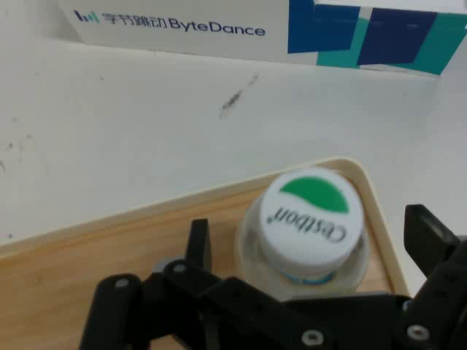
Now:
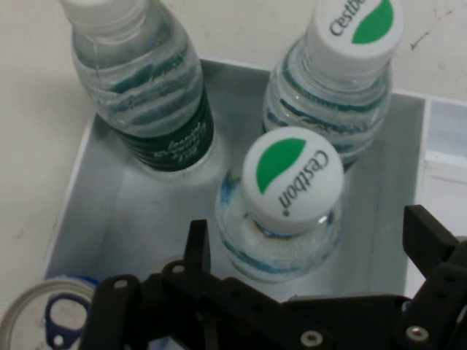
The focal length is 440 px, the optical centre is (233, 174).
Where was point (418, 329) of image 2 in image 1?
on the gripper
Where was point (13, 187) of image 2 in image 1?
out of view
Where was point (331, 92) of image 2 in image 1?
out of view
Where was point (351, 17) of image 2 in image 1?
out of view
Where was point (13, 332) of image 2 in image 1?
out of view
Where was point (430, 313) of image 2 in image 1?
on the gripper
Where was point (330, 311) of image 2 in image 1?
on the gripper
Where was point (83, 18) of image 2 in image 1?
out of view
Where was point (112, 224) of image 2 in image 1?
out of view
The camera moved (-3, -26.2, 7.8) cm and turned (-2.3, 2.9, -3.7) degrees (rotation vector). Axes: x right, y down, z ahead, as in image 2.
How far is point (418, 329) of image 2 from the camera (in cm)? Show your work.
Match in image 1: it moves with the camera, so can't triangulate
Depth by eye ≈ 9.5 cm
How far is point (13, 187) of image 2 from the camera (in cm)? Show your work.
Match in image 1: out of view, so can't triangulate
Depth by eye ≈ 33.7 cm
